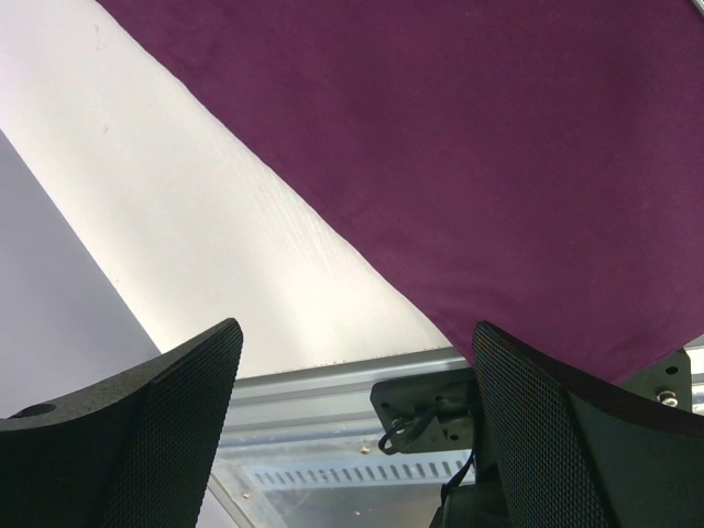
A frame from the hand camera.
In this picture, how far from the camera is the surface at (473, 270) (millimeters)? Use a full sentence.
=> From the viewpoint of this photo, the surface at (473, 270) is 249 mm away.
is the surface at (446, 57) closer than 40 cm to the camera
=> Yes.
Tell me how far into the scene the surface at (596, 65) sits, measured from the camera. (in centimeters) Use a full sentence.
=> Relative to the camera, the surface at (596, 65) sits at a depth of 18.6 cm.
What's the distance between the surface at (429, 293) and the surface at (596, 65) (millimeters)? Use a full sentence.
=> From the surface at (429, 293) to the surface at (596, 65) it is 142 mm.
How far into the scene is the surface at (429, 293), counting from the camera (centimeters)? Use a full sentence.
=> Seen from the camera, the surface at (429, 293) lies at a depth of 26.0 cm.
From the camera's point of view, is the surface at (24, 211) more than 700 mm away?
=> No.
